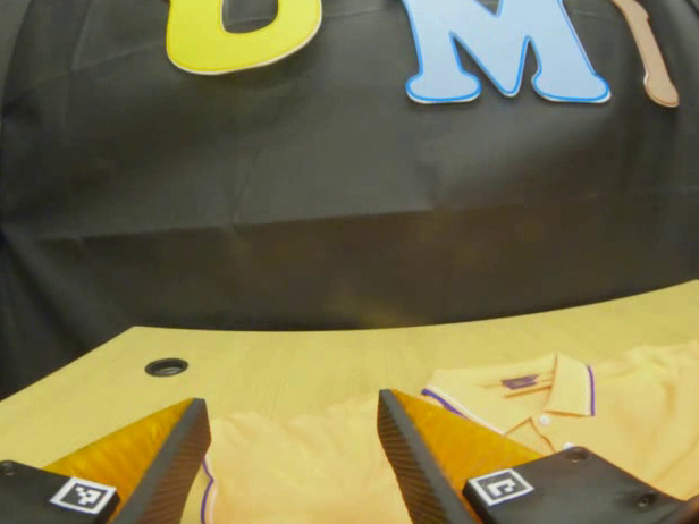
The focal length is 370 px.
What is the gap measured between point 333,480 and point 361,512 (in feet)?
0.14

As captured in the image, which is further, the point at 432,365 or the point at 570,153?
the point at 570,153

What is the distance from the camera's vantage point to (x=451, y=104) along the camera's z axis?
0.50m

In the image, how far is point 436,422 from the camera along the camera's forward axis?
118mm

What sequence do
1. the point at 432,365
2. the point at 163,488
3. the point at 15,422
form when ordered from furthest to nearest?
the point at 432,365
the point at 15,422
the point at 163,488

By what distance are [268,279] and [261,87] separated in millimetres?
351

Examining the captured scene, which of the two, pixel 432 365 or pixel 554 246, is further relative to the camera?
pixel 554 246

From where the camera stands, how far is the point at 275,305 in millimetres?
563

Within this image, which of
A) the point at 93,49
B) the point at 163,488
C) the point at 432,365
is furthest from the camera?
the point at 93,49

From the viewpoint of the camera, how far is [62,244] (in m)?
0.55

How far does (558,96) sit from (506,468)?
62.0 cm

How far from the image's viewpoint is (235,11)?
468 millimetres

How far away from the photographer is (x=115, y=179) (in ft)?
1.72

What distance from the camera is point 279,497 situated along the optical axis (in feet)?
0.67

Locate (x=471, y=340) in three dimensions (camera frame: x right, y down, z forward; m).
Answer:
(0.172, 0.124, 0.474)

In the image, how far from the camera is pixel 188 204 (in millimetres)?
534

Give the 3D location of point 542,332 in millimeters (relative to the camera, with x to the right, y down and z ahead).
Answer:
(285, 118, 467)

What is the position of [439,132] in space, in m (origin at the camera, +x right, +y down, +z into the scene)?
(0.142, -0.217, 0.504)

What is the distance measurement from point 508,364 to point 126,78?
31.05 inches

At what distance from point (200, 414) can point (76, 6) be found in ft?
3.17

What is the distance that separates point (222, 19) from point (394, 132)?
1.247 feet

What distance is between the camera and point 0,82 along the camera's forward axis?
0.45m

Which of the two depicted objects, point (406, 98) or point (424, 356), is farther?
point (406, 98)
